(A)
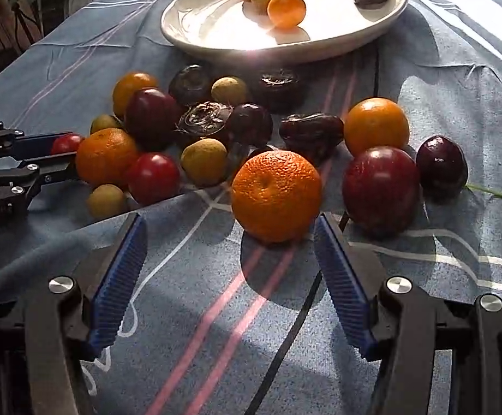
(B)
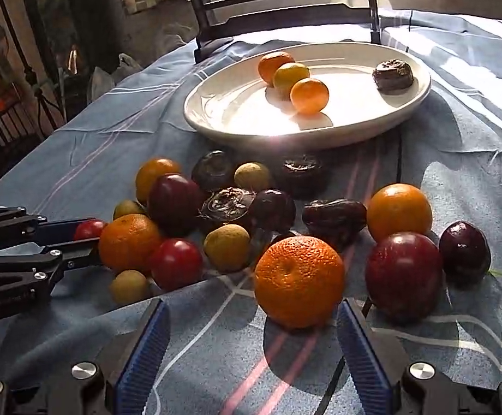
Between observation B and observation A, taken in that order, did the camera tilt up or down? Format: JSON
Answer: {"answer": "down"}
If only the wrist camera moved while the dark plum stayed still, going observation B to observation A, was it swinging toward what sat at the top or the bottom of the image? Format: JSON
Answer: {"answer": "the bottom"}
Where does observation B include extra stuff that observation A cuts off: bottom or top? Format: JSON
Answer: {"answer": "top"}
